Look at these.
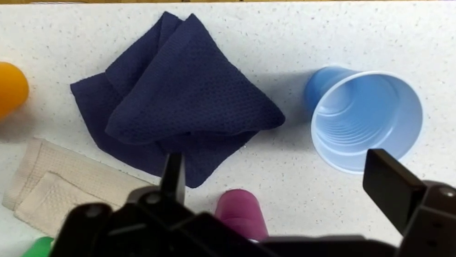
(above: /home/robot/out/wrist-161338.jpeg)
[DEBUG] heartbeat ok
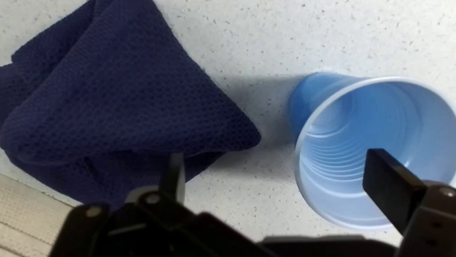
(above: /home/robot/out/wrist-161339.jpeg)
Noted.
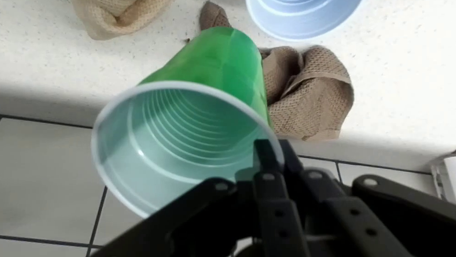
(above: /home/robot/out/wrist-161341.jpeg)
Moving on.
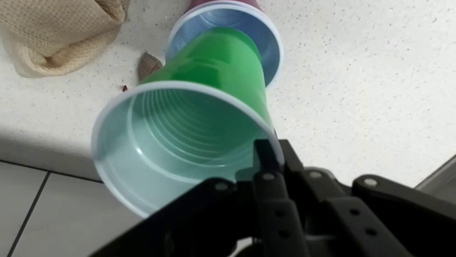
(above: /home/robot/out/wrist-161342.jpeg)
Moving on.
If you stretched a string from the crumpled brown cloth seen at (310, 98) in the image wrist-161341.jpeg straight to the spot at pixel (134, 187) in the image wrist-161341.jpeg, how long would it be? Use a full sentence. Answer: The crumpled brown cloth seen at (310, 98) in the image wrist-161341.jpeg and the spot at pixel (134, 187) in the image wrist-161341.jpeg are 34.7 centimeters apart.
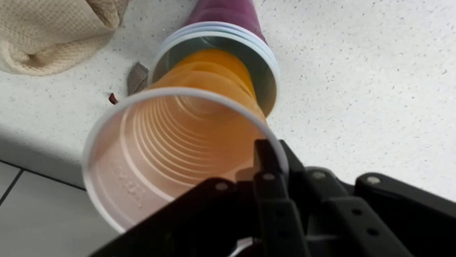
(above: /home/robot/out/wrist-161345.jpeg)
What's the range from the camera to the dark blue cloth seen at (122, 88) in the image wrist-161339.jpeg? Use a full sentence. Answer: The distance from the camera to the dark blue cloth seen at (122, 88) in the image wrist-161339.jpeg comes out to 24.4 centimeters.
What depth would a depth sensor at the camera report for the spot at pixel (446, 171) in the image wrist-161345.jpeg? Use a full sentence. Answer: Looking through the camera, the spot at pixel (446, 171) in the image wrist-161345.jpeg is about 43.7 centimeters away.
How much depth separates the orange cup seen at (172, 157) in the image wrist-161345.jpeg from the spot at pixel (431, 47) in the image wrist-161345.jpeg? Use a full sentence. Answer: Subtracting the depth of the orange cup seen at (172, 157) in the image wrist-161345.jpeg from that of the spot at pixel (431, 47) in the image wrist-161345.jpeg gives 12.6 centimeters.
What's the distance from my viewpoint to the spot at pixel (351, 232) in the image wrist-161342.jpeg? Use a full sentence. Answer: From where the picture was taken, the spot at pixel (351, 232) in the image wrist-161342.jpeg is about 9.1 centimeters away.
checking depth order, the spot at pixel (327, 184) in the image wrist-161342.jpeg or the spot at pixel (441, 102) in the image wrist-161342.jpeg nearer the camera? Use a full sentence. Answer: From the camera's viewpoint, the closer of the spot at pixel (327, 184) in the image wrist-161342.jpeg and the spot at pixel (441, 102) in the image wrist-161342.jpeg is the spot at pixel (327, 184) in the image wrist-161342.jpeg.
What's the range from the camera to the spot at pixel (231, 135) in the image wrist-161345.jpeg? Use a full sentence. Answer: The spot at pixel (231, 135) in the image wrist-161345.jpeg has a depth from the camera of 23.1 centimeters.
